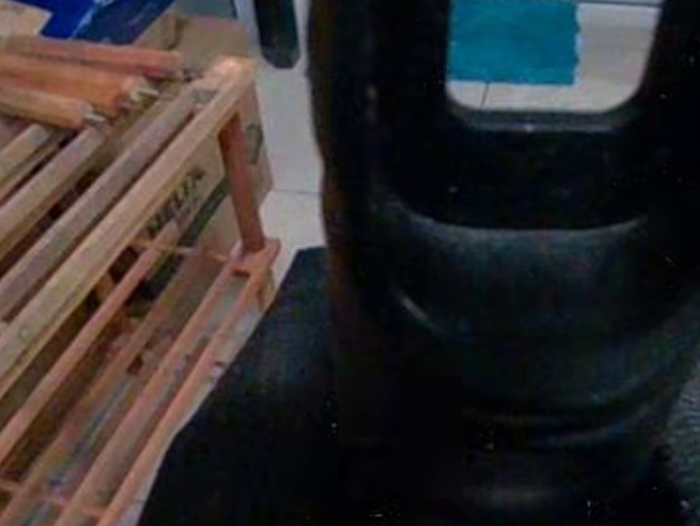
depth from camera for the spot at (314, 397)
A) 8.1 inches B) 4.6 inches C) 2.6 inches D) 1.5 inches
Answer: C
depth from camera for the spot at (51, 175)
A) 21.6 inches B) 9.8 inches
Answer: A
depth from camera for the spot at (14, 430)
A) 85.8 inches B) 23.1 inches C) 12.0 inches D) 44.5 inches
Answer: B
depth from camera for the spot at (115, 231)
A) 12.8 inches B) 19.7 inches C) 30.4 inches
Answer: B
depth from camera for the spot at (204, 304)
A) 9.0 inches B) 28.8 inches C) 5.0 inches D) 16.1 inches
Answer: B
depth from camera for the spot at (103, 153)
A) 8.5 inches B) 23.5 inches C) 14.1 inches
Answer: B
